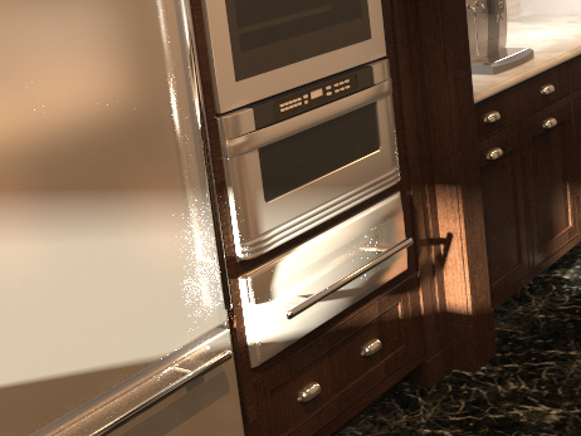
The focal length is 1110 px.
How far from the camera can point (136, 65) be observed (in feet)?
8.48

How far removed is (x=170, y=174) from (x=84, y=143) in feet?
0.91

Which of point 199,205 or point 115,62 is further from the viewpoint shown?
point 199,205

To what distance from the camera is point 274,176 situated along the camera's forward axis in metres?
2.98

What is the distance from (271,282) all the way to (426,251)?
817mm

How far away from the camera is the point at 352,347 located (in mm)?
3397

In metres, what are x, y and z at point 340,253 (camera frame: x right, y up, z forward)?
(0.15, -0.10, 3.25)

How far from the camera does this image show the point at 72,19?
2.43 meters

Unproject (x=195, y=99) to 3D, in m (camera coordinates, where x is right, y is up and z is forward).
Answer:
(-0.23, 0.29, 2.69)

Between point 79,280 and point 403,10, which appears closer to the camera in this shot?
point 79,280

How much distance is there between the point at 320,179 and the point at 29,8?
3.48 ft

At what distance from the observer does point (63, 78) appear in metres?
2.43

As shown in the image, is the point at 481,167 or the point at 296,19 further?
the point at 481,167

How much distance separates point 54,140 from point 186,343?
66 cm

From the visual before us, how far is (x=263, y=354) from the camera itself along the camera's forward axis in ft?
9.91

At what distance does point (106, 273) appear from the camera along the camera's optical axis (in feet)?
8.48

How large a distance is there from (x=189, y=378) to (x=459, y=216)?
4.10 ft

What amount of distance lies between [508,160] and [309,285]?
1232 millimetres

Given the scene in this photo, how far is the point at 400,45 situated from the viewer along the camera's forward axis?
3421mm

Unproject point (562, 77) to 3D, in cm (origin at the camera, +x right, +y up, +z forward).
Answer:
(108, 56, 432)

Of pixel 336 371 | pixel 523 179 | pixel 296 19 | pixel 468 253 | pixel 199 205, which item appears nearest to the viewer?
pixel 199 205

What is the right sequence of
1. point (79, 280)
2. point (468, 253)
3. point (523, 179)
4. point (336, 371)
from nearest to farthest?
1. point (79, 280)
2. point (336, 371)
3. point (468, 253)
4. point (523, 179)

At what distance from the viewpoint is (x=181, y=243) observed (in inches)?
109
